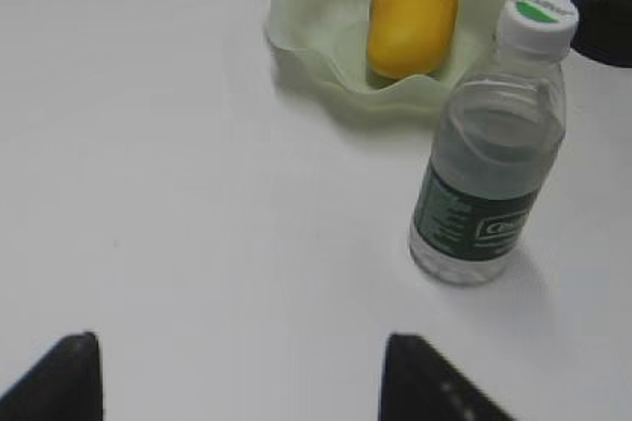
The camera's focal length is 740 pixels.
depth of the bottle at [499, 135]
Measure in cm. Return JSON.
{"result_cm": 35.1}
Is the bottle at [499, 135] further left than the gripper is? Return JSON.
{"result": false}
